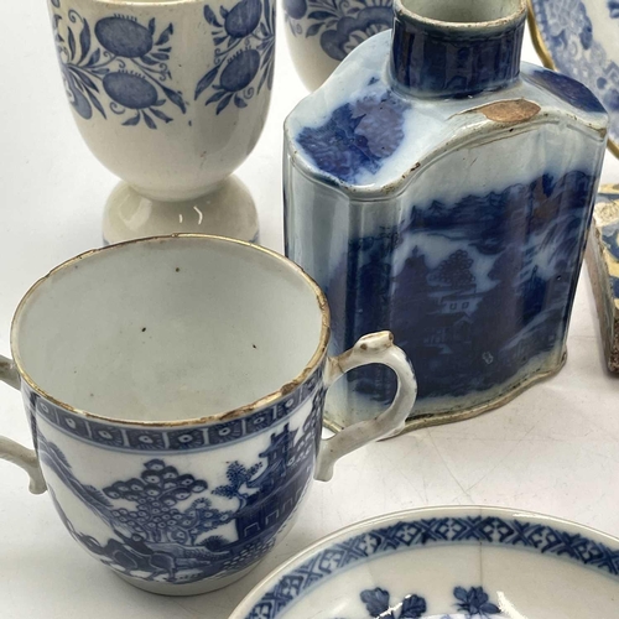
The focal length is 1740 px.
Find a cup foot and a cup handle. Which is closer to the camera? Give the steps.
Cup foot: at (181, 214), depth: about 55.8 cm
Cup handle: at (386, 417), depth: about 43.8 cm
Compare the depths: 43.8 < 55.8
Closer: cup handle
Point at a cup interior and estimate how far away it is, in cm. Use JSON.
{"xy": [168, 328], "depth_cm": 48.6}
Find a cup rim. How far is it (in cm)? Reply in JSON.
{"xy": [188, 421], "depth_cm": 39.3}
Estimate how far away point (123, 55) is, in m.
0.494
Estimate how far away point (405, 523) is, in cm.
43.8
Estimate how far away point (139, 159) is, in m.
0.521
